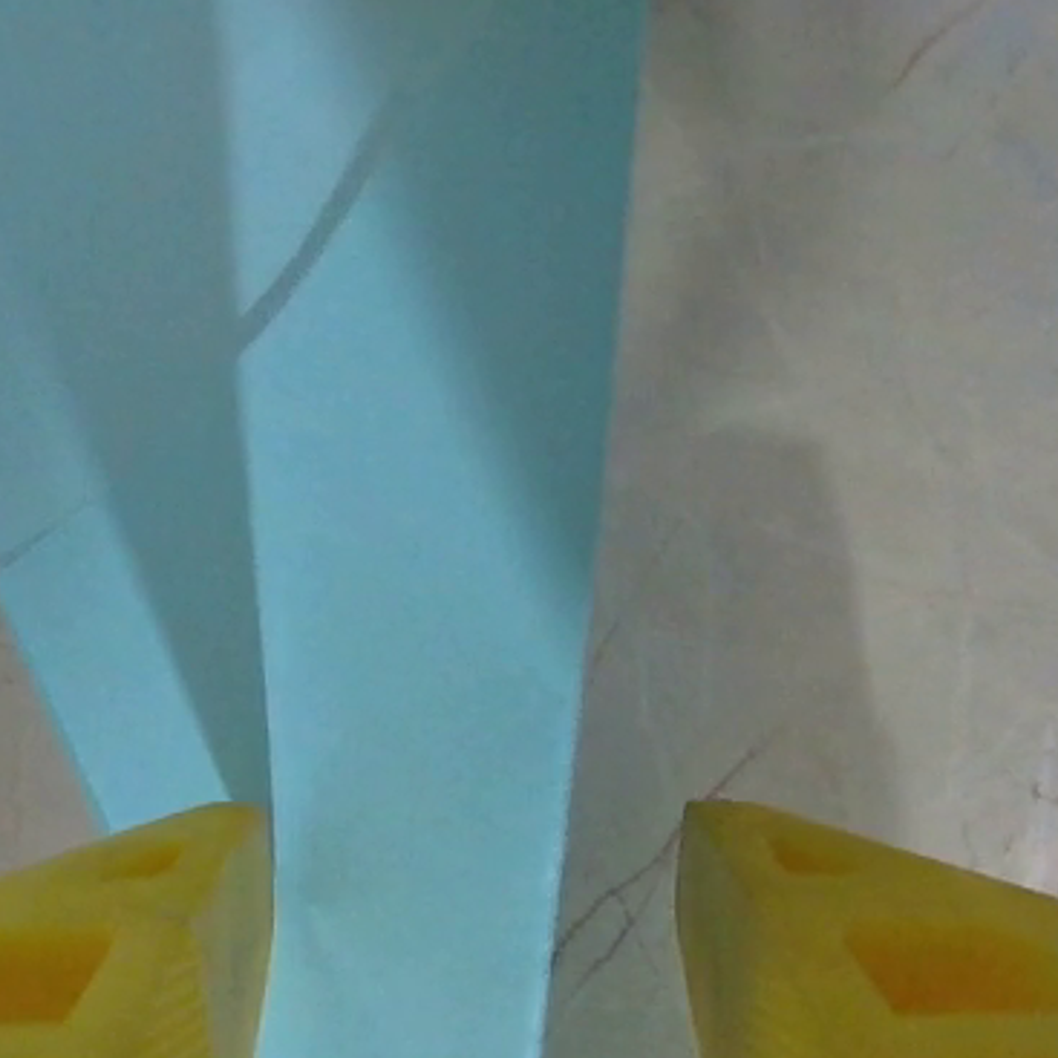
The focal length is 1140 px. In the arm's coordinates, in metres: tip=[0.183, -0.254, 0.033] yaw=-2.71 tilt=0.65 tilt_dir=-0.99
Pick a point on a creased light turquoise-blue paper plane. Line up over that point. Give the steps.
Creased light turquoise-blue paper plane: at (122, 131)
Spot straight below the gripper: (489, 833)
Offset right in the picture ≈ -0.039 m
Offset up in the picture ≈ 0.073 m
Picture right, in the arm's axes = (cos(yaw), sin(yaw)) = (cos(-2.71), sin(-2.71)) = (-0.908, -0.418)
Picture up, in the arm's axes = (-sin(yaw), cos(yaw)) = (0.418, -0.908)
Move = offset right × picture right + offset up × picture up = -0.039 × (-0.908, -0.418) + 0.073 × (0.418, -0.908) = (0.066, -0.050) m
New position = tip + move = (0.183, -0.254) + (0.066, -0.050) = (0.249, -0.304) m
Length of the move = √(0.066² + (-0.050)²) = 0.083 m
Lined up before the move (within 0.02 m)? 0.083 ≥ 0.02, so no
